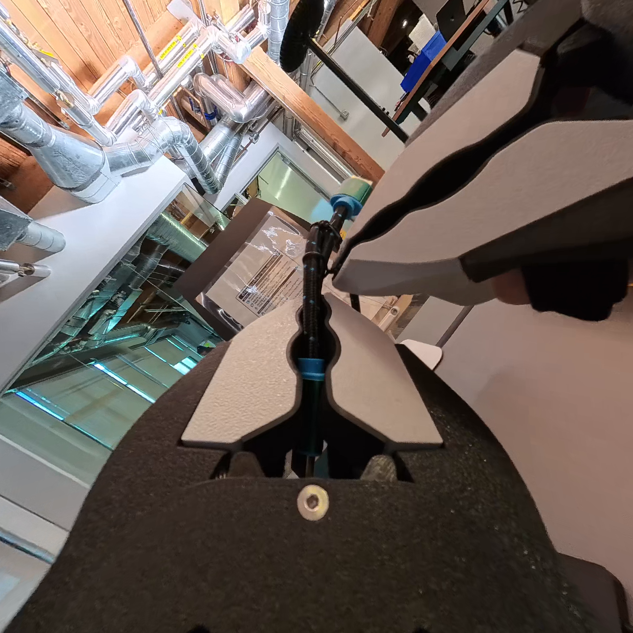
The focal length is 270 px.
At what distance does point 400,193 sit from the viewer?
0.10 m

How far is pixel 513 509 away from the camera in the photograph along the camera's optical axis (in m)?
0.05

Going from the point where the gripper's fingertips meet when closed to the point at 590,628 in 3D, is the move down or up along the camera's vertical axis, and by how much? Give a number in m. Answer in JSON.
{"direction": "down", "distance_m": 0.055}

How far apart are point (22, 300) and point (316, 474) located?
322.1cm

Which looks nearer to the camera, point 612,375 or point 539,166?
point 539,166

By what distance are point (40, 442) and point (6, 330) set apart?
1.15 m

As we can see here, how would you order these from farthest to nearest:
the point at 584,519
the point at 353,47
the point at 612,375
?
the point at 353,47 → the point at 612,375 → the point at 584,519

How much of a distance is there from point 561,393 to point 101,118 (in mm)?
3573

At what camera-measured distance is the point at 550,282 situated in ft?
0.26

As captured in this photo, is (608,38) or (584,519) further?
(584,519)

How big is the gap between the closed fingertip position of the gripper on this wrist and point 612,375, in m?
0.34

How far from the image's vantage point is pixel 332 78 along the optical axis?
15.155 feet

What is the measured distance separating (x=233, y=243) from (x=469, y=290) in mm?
552

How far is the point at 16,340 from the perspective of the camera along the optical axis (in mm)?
2381

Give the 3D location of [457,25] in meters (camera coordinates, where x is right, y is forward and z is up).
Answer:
(1.083, 2.036, 2.230)

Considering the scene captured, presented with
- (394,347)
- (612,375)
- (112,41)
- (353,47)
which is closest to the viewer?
(394,347)

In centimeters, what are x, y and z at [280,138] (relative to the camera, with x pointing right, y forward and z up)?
(-53.1, 394.0, 264.3)

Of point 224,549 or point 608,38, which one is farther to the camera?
point 608,38

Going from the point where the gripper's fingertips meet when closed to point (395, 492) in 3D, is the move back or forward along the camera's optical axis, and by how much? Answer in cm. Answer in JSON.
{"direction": "back", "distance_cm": 9.3}

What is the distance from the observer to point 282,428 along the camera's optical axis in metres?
0.07

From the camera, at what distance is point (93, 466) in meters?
2.74

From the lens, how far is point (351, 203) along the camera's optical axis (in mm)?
145

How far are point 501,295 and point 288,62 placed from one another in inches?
90.20

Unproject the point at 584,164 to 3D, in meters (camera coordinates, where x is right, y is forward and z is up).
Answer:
(0.061, 0.060, 0.035)

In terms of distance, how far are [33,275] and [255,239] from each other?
2876 mm

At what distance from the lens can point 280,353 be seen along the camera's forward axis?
0.294 ft

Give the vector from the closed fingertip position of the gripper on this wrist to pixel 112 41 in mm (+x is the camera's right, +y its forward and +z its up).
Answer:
(-1746, 2127, 2344)
